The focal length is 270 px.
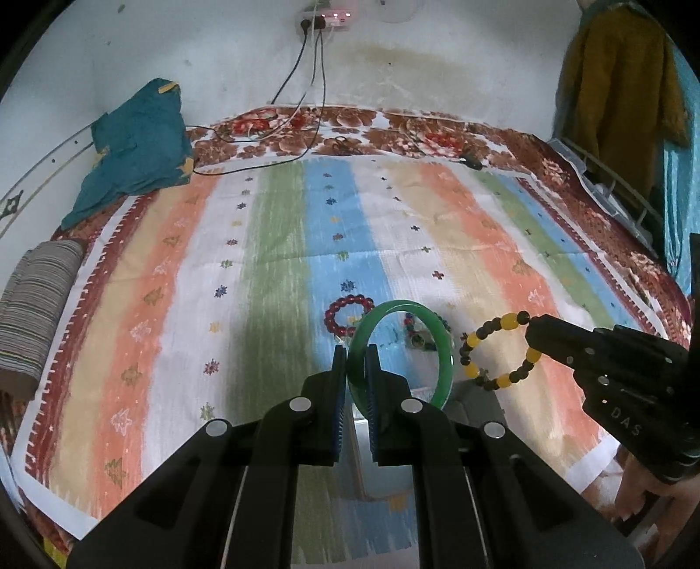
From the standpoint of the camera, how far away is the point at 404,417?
0.238ft

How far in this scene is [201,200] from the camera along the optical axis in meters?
0.517

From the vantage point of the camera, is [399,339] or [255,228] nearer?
[399,339]

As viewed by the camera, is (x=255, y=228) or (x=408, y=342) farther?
(x=255, y=228)

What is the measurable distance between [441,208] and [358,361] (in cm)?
52.1

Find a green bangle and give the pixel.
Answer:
[444,363]

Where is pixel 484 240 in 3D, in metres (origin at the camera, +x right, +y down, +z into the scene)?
(0.260, -0.096, 0.489)

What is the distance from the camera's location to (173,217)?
18.58 inches

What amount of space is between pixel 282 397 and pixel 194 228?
15.04 inches

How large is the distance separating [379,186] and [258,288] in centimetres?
38.3

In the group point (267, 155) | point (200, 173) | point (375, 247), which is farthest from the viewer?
point (267, 155)

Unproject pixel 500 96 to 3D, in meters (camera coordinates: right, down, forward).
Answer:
(0.631, -0.837, 0.814)

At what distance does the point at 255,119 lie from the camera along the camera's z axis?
0.784 m

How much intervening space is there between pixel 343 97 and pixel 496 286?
34.15 inches

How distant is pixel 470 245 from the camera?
47.1cm

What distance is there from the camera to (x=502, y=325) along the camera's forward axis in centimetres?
16.8

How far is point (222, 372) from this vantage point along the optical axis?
27.9cm

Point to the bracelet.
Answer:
(470,368)

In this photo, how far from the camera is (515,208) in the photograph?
0.624 metres
